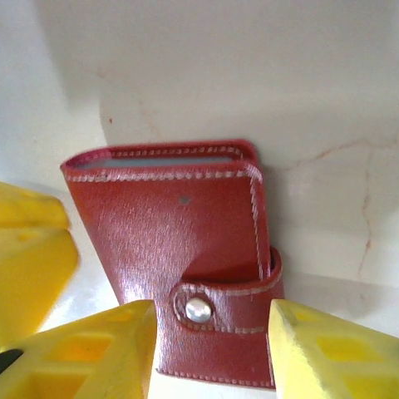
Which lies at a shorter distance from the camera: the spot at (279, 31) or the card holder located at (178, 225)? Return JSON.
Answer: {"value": "spot at (279, 31)"}
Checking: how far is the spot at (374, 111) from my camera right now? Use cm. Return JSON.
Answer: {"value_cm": 8.4}
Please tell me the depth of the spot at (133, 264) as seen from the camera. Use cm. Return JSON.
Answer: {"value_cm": 12.2}
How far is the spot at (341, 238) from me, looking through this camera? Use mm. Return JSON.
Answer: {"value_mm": 106}
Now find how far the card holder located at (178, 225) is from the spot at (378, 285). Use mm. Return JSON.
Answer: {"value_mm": 71}
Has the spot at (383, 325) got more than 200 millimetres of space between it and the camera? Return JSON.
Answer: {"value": false}
